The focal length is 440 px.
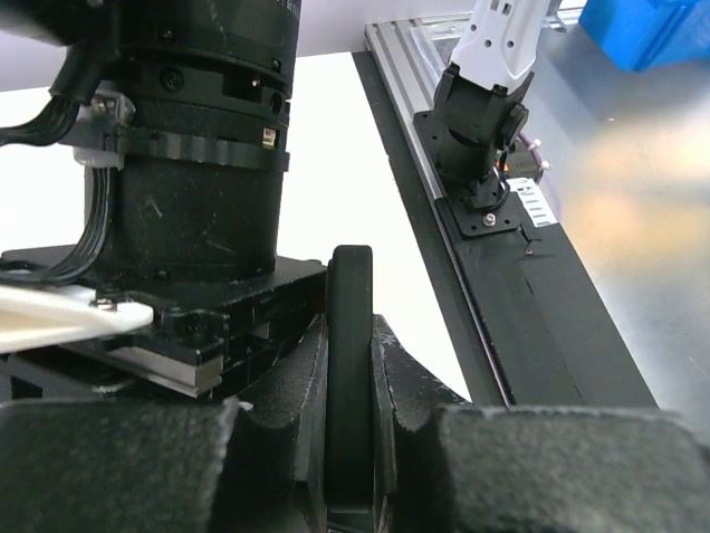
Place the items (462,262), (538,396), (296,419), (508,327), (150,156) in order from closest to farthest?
(296,419), (150,156), (538,396), (508,327), (462,262)

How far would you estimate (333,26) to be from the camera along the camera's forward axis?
2.182ft

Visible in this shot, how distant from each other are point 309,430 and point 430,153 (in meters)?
0.506

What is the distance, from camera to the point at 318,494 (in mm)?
88

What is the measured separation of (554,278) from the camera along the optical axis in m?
0.463

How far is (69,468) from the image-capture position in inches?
1.22

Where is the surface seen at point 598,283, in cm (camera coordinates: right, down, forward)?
(26.1, 1.8, 46.5)

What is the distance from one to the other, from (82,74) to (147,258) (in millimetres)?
44

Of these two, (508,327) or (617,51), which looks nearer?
(508,327)

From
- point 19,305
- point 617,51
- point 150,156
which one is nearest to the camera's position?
point 19,305

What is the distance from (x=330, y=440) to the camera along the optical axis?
109mm

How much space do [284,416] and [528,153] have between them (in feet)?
1.858

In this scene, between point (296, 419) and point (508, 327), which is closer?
point (296, 419)

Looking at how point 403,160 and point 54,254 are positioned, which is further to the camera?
point 403,160

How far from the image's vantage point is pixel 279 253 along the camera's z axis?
471 millimetres

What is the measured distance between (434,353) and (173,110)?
358 mm

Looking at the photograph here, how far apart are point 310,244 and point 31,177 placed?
33.8cm

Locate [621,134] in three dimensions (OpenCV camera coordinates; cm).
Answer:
(35.7, -17.6, 58.3)

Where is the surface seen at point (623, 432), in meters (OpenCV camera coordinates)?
(0.020, 0.013, 0.032)

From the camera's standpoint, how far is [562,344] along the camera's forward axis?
42.5 centimetres

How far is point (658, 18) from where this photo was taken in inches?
22.62

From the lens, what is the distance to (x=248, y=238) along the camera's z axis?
0.122m

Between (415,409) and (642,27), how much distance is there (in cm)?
73.8
